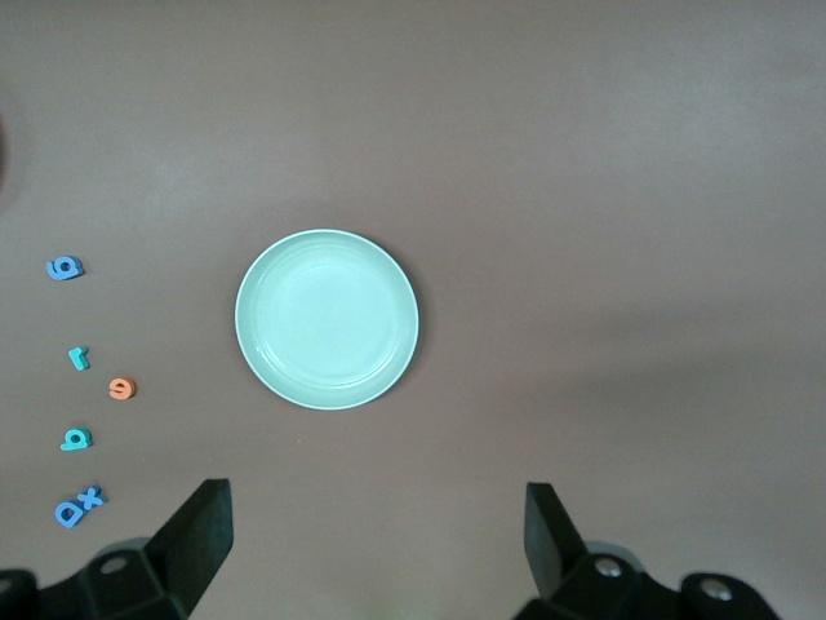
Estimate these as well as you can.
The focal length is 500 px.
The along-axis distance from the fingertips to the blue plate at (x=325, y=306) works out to 0.401 meters.
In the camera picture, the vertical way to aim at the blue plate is up.
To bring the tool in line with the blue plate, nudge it left.
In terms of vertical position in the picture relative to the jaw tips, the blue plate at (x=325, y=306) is further up.
